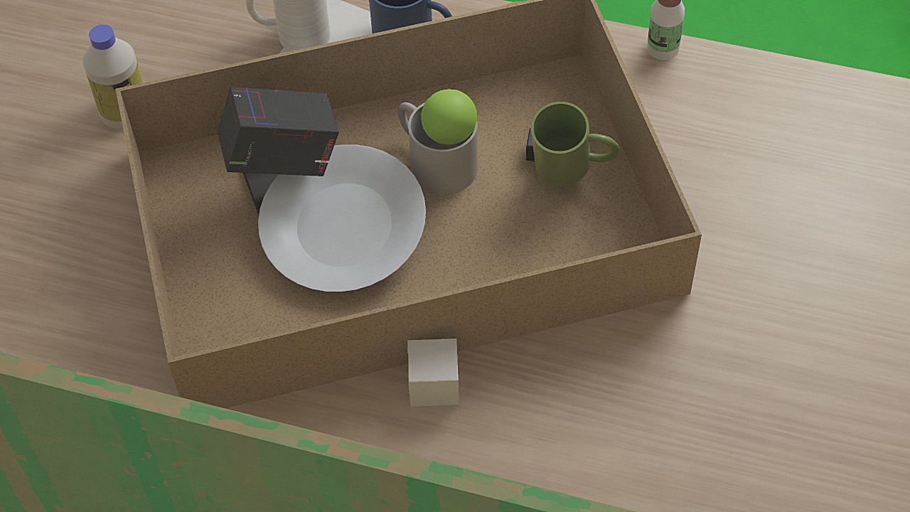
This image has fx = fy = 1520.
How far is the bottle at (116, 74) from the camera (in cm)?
188.5
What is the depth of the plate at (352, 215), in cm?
184.0
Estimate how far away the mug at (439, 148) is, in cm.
181.1
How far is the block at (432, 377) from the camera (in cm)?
172.7
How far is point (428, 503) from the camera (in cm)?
131.1
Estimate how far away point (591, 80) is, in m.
1.984
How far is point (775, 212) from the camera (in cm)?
185.8
